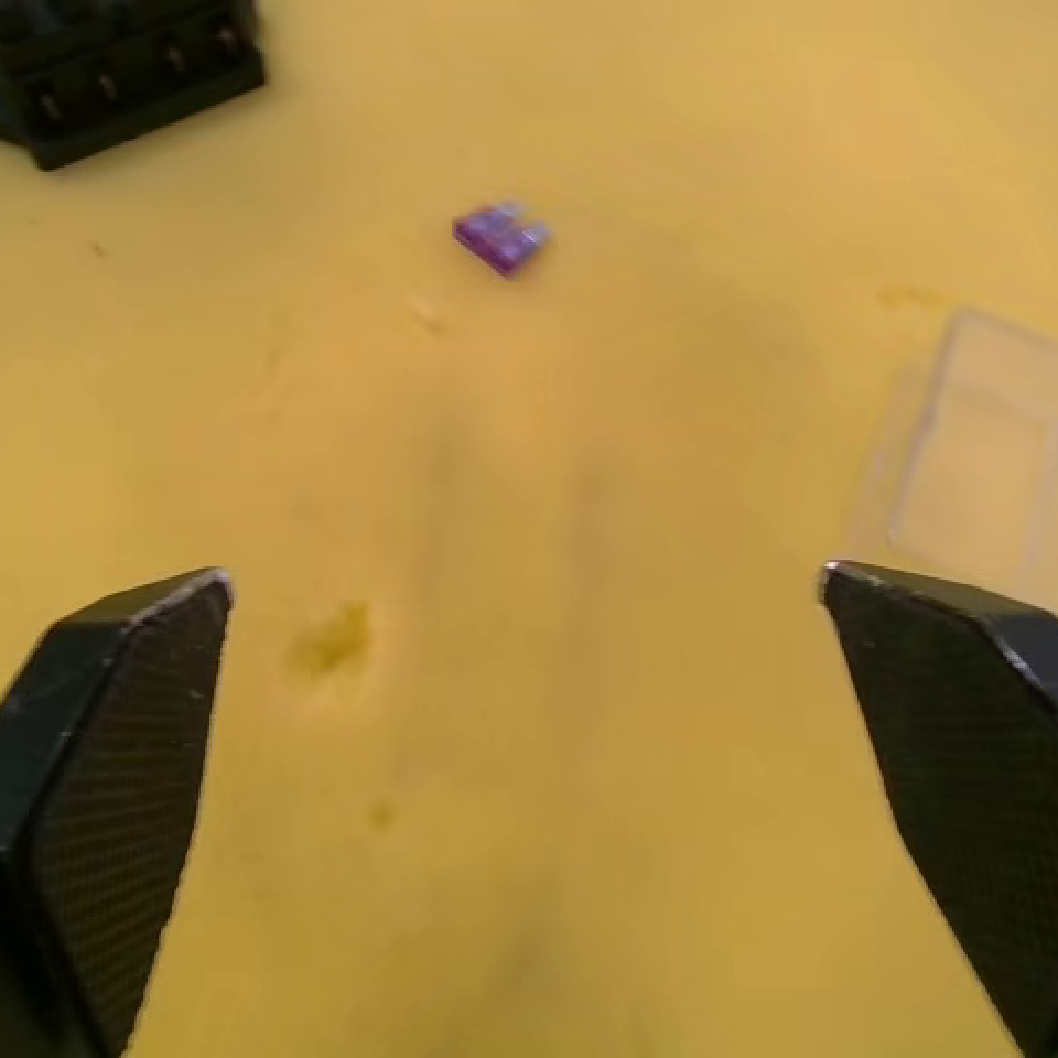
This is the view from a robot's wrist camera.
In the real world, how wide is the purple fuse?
0.019 meters
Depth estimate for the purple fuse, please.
0.209 meters
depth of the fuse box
0.206 meters
